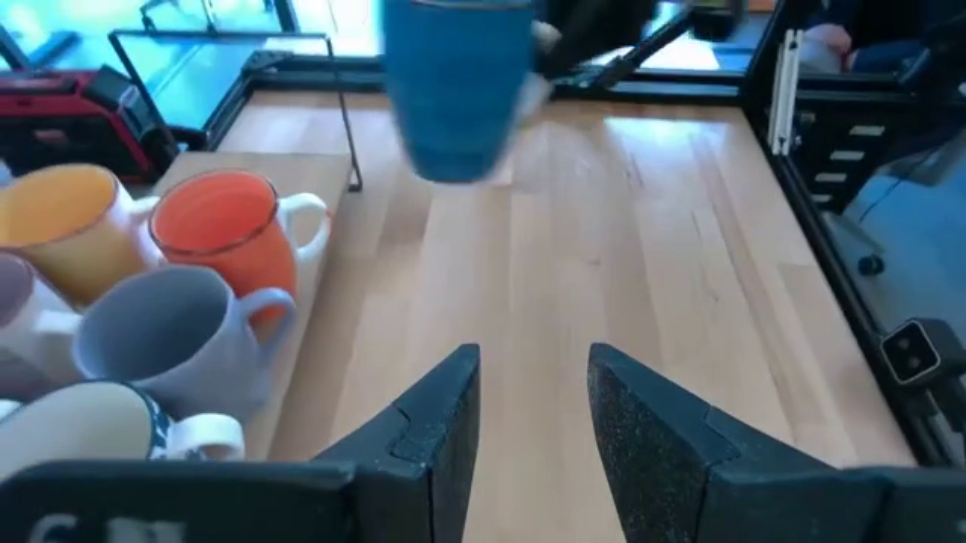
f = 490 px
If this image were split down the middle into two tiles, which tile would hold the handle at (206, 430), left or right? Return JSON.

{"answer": "left"}

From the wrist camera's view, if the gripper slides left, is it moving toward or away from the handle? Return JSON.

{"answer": "toward"}

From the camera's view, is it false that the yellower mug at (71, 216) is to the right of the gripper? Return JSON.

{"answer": "yes"}

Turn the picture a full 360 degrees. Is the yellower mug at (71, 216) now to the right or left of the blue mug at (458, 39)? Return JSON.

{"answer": "left"}

